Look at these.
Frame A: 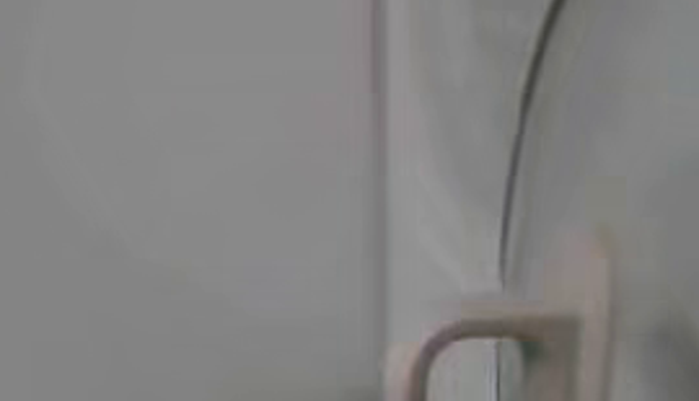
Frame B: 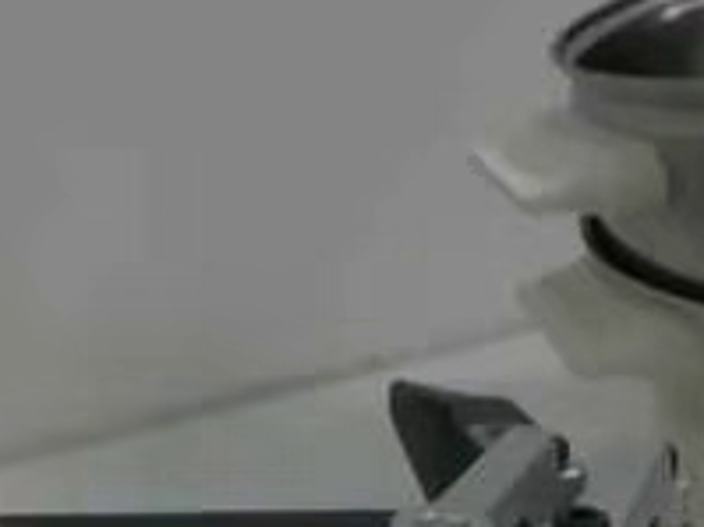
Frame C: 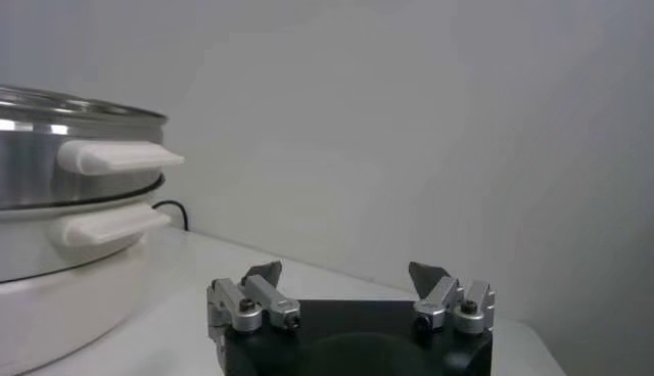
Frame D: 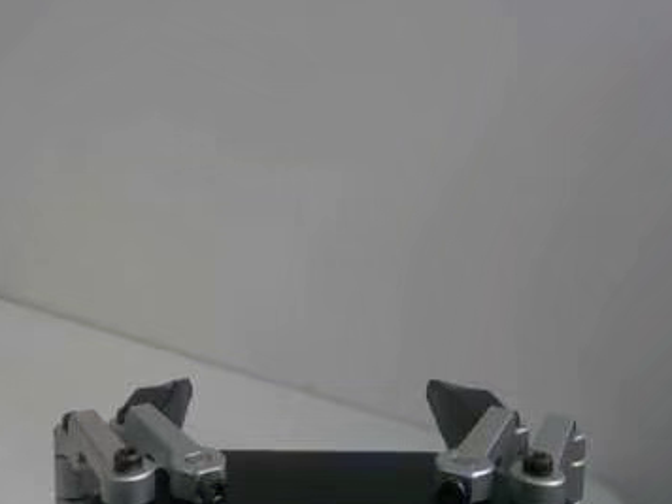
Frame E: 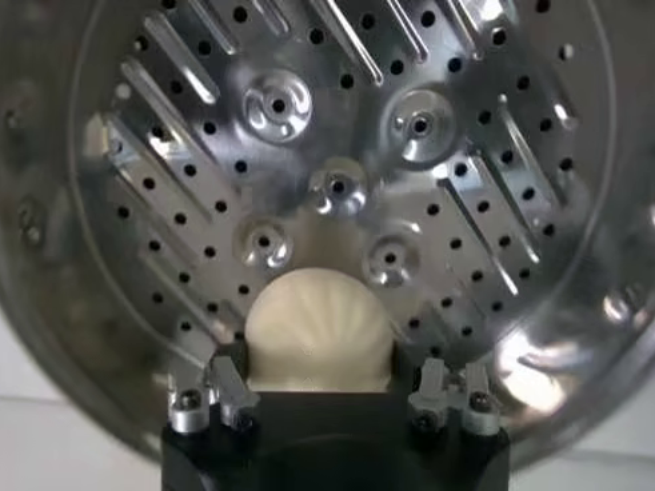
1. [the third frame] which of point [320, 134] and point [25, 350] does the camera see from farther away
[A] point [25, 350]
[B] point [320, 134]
B
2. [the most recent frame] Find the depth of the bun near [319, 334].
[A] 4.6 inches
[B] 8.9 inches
B
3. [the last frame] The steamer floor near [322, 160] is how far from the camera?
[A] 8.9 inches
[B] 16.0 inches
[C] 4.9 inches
A
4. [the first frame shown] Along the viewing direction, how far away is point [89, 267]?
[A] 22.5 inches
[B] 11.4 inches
A
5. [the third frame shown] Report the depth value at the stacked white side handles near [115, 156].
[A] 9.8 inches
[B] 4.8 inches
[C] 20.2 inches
A
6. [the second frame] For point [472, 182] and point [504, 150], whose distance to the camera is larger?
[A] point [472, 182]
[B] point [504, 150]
A
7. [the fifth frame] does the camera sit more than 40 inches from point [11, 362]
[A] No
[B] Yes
A
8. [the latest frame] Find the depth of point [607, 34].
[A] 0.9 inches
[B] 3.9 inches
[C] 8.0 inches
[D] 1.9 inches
C
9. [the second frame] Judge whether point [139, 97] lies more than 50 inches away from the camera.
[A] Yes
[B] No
B
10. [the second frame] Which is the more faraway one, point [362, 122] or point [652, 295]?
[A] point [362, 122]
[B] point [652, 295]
A
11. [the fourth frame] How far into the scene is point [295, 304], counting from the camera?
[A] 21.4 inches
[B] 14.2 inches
A
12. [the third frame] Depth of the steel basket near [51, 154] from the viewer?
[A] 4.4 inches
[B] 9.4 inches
B
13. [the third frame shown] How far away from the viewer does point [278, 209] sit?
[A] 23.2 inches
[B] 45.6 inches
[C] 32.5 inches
A
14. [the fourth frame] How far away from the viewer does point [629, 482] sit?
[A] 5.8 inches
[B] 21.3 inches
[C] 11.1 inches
B
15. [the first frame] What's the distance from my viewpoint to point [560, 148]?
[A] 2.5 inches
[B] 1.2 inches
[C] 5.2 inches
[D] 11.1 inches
D
